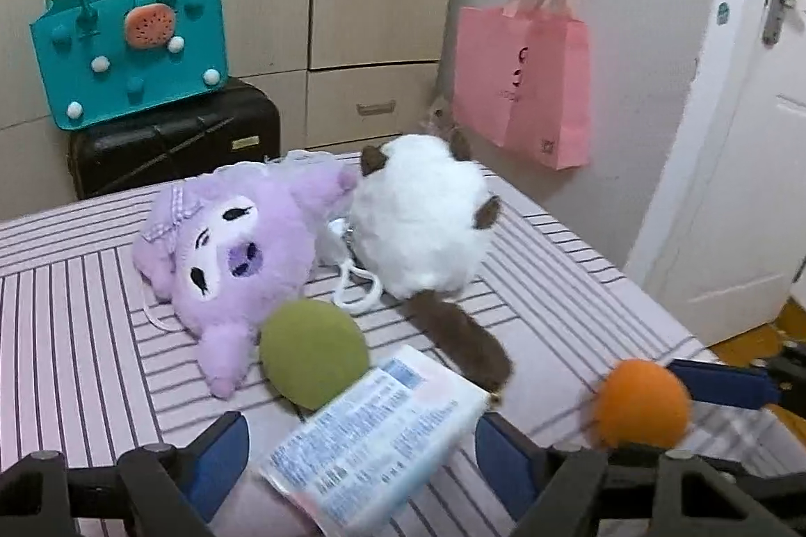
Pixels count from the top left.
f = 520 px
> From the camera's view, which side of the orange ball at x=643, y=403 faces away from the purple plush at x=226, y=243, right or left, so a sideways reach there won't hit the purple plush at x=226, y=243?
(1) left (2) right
2
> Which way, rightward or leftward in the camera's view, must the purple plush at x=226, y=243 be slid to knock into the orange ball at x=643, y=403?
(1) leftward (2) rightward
2
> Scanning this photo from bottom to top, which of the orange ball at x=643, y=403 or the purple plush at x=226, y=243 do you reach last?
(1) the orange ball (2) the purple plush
2
